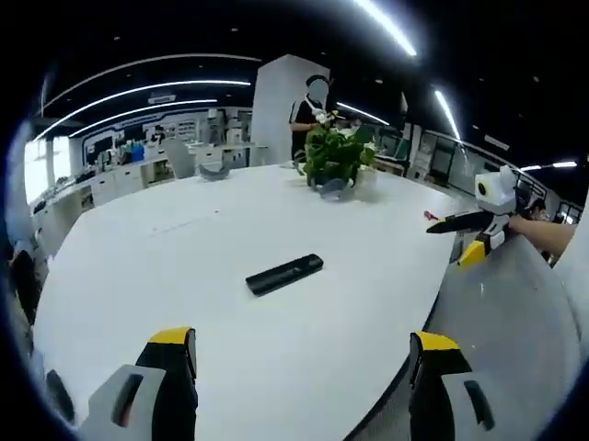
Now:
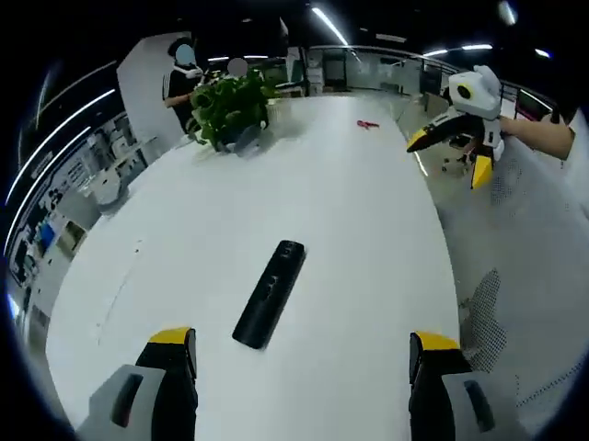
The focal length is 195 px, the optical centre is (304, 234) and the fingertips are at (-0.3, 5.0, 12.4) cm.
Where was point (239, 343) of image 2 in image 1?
[247, 285]
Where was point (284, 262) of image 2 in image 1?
[307, 264]
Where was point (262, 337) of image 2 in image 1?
[264, 290]
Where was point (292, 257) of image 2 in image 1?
[312, 264]
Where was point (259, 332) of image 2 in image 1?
[264, 287]
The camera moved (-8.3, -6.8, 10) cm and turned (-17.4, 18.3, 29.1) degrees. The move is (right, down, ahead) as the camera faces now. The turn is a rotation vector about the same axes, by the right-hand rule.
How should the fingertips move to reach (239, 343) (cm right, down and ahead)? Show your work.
Match in image 1: (247, 285)
Lens distortion: too large to triangulate
Depth ≈ 20.0 cm
Right of the camera ≈ -7.8 cm
Down from the camera ≈ 13.1 cm
From the fingertips = (right, down, depth) − fingertips = (-7.8, 13.1, 20.0) − (-0.3, 5.0, 12.4) = (-7.5, 8.1, 7.6) cm
If I closed now, would that point be between the fingertips? no
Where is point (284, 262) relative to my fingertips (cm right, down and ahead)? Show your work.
Match in image 1: (307, 264)
Lens distortion: small
With the camera's turn undone = (307, 264) rotated by (17.4, -18.3, -29.1) degrees = (245, 217)
Parallax in y = 217 − 262 = -45 px
Pixels from centre = 217 − 234 = -17 px
Depth = (focal length × move down − pixels from centre × move ahead) / parallax = (195 × (-6.8) − (-17) × 10) / (-45) = (-1326 − (-170)) / (-45) = -1156 / (-45) = 25.7 cm
Right of the camera = (x − centre x) × depth / focal length = (284 − 304) × 25.7 / 195 = -2.6 cm
Down from the camera = (y − centre y) × depth / focal length = (262 − 234) × 25.7 / 195 = 3.7 cm
From the fingertips = (right, down, depth) − fingertips = (-2.6, 3.7, 25.7) − (-0.3, 5.0, 12.4) = (-2.3, -1.3, 13.3) cm
If I closed now, would that point be between the fingertips? no
